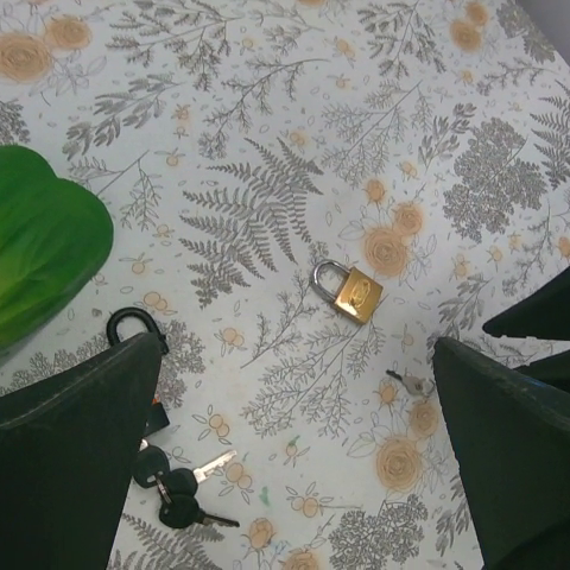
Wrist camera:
### Tapping the brass padlock on its right side as the camera sees it: will that move the brass padlock away from the black shackle?
no

### If someone said the small silver key located at <411, 382> is farther from the camera than the green leaf, would they be wrong or right?
right

### On a centred gripper, which side is a bumper pad against the black shackle least needed, right or left?
right

### Does the green leaf lie within pixel columns 0 to width / 2?
yes

### If x increases rightward in the image, is the image x of the small silver key located at <411, 382> minus the image x of the green leaf negative or positive?
positive

### Would the small silver key located at <411, 382> need a longer hook than the green leaf to pull it in to the camera?
yes

